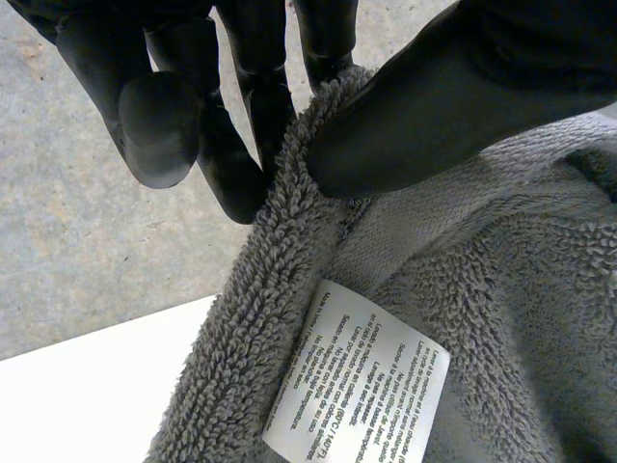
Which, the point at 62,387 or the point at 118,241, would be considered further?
the point at 118,241

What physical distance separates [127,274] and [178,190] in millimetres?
155

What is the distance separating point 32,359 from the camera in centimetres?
53.3

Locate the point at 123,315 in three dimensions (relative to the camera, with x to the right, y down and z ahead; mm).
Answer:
(-298, 130, 604)

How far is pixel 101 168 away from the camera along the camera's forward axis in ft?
1.828

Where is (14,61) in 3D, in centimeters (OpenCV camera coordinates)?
(-38.8, -22.9, 49.6)

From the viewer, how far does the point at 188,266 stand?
634 millimetres

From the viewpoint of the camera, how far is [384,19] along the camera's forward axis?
707mm

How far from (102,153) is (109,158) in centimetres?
1.1

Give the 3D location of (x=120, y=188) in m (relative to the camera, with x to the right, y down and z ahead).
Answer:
(-0.286, -0.070, 0.572)

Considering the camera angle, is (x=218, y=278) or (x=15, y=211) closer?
(x=15, y=211)

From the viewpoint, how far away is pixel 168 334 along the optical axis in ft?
1.800

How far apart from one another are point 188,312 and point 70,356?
6.64 inches

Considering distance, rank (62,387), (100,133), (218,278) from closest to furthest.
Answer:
(62,387) < (100,133) < (218,278)

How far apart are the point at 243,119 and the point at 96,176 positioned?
0.241 metres

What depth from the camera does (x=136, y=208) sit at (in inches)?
23.08

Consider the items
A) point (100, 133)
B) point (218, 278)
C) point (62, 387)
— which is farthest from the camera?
point (218, 278)

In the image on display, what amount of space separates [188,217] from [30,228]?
0.218m

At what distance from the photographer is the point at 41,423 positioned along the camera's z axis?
1.305 ft

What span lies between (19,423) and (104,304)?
0.690 ft

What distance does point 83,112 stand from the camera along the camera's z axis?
536 mm

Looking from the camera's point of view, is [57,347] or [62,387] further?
[57,347]

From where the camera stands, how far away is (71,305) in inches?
22.50
